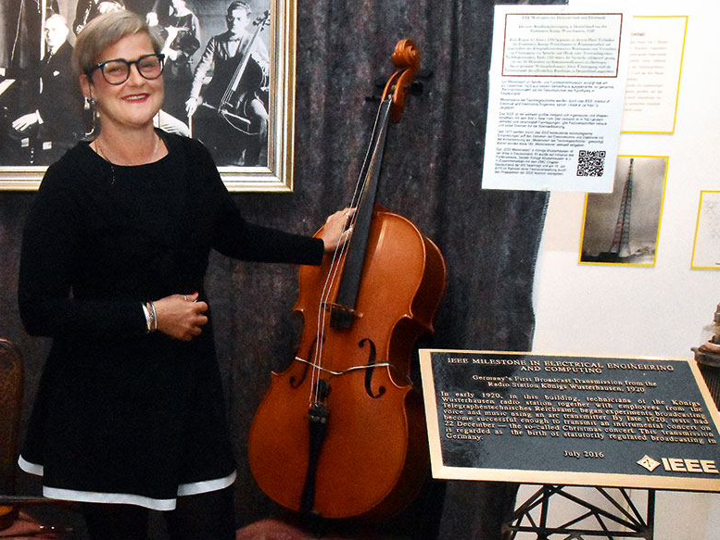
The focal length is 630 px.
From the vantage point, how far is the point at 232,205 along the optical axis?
1681mm

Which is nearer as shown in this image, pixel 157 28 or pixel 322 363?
pixel 322 363

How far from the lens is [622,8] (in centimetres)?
178

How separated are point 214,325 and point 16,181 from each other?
0.78m

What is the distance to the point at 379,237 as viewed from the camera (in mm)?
1703

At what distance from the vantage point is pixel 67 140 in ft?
6.68

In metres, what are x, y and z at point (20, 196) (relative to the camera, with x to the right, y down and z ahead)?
(-1.13, -0.24, 2.10)

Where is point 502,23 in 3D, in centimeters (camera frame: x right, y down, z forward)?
(41, -71, 182)

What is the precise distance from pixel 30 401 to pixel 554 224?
1.86 meters

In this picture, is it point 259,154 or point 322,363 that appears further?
point 259,154

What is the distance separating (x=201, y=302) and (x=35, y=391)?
1036 mm

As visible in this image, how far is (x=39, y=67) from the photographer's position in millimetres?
2016

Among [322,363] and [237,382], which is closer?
[322,363]

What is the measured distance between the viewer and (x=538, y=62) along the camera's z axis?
182 centimetres

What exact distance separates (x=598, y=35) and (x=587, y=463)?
3.92 ft

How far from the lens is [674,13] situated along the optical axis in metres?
1.79

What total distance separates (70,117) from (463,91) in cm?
125

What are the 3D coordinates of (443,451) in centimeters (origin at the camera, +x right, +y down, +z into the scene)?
(17, 37, 129)

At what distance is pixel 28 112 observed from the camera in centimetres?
203

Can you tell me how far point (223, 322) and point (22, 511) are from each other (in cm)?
97

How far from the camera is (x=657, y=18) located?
1.80 metres
